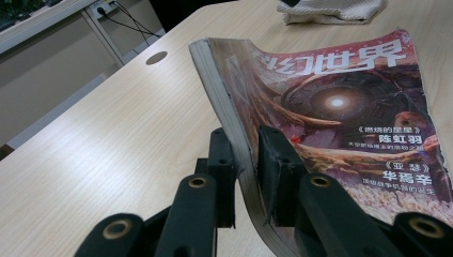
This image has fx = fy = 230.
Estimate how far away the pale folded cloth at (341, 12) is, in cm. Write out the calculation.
Physical size ≈ 14.0 cm
Endpoints: (280, 12), (380, 12)
Size in pixels = 380 − 280 = 100 px
Depth = focal length × physical size ÷ size in pixels = 230 × 14.0 ÷ 100 = 32.2 cm
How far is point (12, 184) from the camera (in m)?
0.323
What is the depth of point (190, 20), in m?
0.570
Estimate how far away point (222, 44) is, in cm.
11.9
